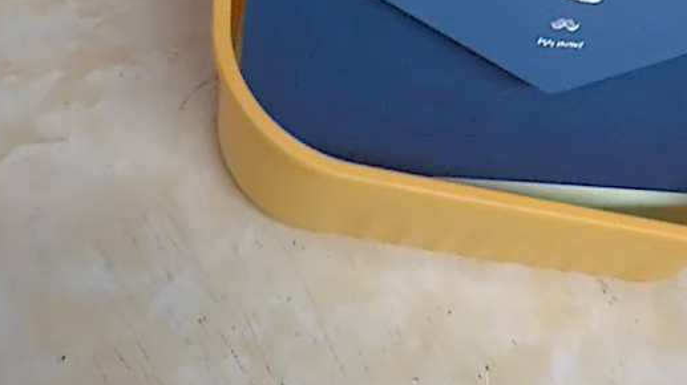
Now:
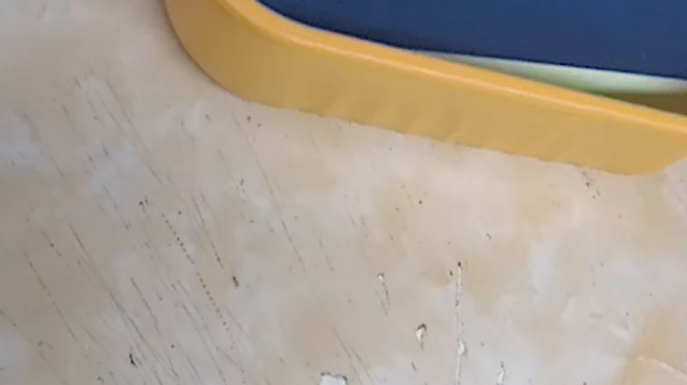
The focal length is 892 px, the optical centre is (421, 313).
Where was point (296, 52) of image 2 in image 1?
[335, 183]
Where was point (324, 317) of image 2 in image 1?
out of view
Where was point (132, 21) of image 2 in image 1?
[192, 163]
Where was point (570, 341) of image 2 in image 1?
out of view
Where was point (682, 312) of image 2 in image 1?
out of view
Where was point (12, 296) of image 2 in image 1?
out of view
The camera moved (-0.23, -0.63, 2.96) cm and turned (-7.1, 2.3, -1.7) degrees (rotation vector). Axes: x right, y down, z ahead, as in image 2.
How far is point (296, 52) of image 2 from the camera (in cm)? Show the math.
Match in image 1: (335, 183)
Lens distortion: small, but non-square pixels can throw off triangulation
Depth ≈ 26.3 cm
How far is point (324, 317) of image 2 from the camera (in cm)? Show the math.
Match in image 1: out of view, so can't triangulate
Depth ≈ 30.9 cm
